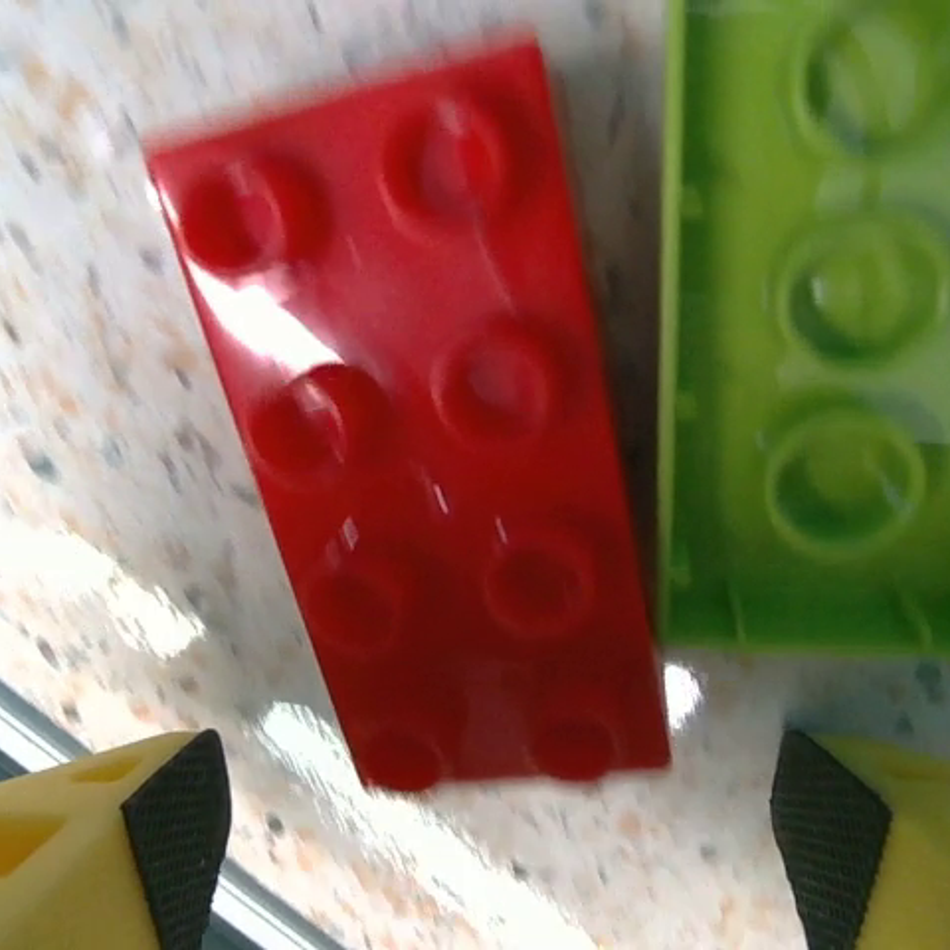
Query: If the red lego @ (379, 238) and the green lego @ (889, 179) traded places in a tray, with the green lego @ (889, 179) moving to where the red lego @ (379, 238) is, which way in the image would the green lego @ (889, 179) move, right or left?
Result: Left.
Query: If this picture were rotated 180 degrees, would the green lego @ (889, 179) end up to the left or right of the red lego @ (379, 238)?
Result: Left.
